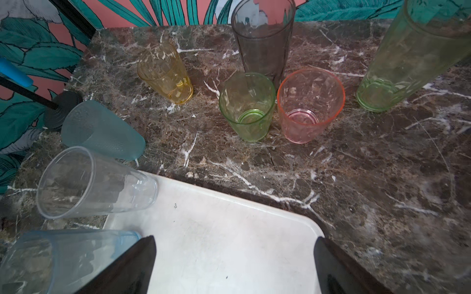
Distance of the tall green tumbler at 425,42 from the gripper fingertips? Approx. 0.256 m
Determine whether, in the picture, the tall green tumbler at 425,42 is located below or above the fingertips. Above
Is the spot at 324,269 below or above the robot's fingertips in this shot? Below
